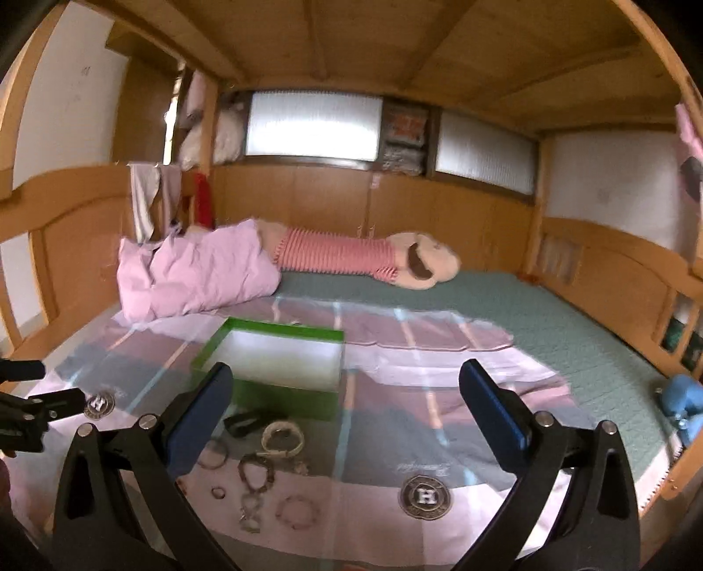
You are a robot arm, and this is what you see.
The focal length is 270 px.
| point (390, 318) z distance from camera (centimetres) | 81.5 |
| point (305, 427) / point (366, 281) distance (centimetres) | 77.0 |
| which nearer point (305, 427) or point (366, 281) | point (305, 427) |
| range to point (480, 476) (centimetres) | 29.9 |
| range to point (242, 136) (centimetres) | 120.6 |
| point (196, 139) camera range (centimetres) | 110.9 |
